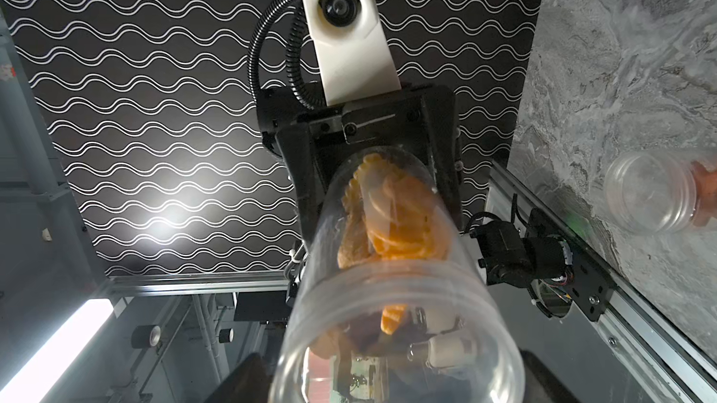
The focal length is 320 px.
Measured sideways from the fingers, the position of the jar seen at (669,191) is 19.8cm to the right.
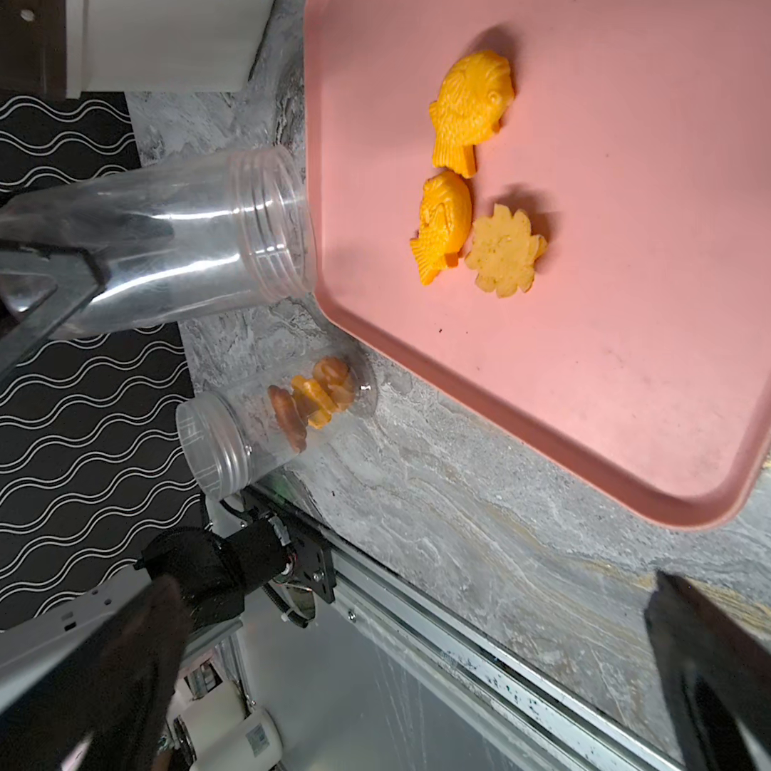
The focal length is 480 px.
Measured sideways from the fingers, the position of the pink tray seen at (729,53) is 10.5cm to the right.
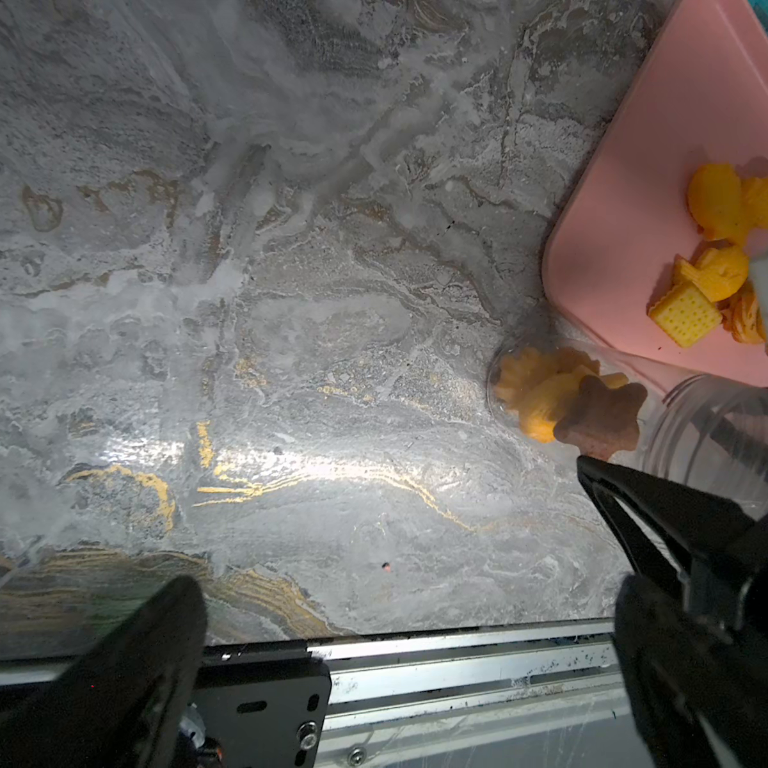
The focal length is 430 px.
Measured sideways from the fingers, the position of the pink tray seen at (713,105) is 20.4cm to the right.
